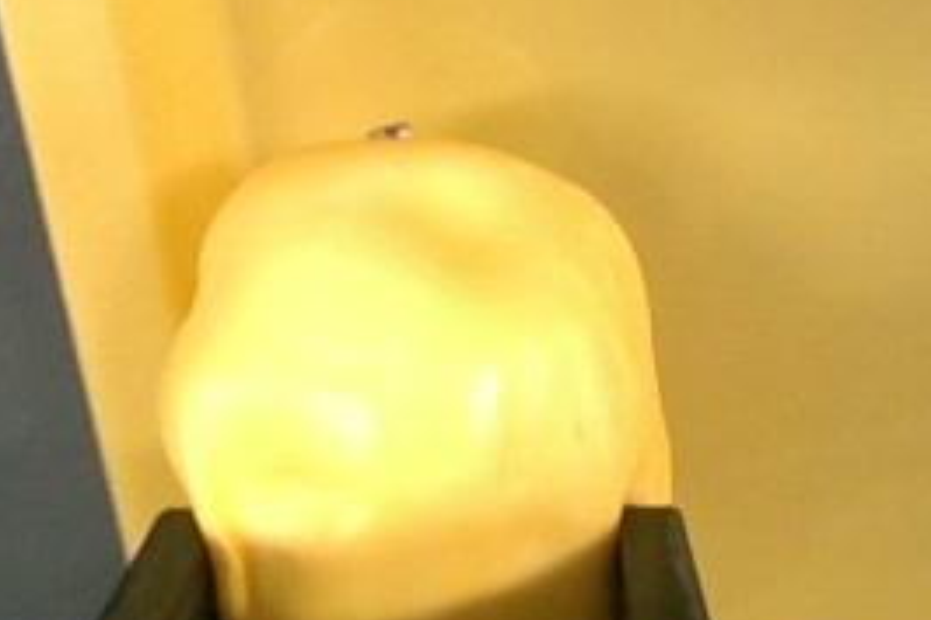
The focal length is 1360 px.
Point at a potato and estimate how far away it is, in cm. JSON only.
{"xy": [407, 467], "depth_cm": 14.5}
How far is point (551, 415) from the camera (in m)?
0.15
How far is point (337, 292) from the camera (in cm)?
14.9
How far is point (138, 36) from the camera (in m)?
0.18
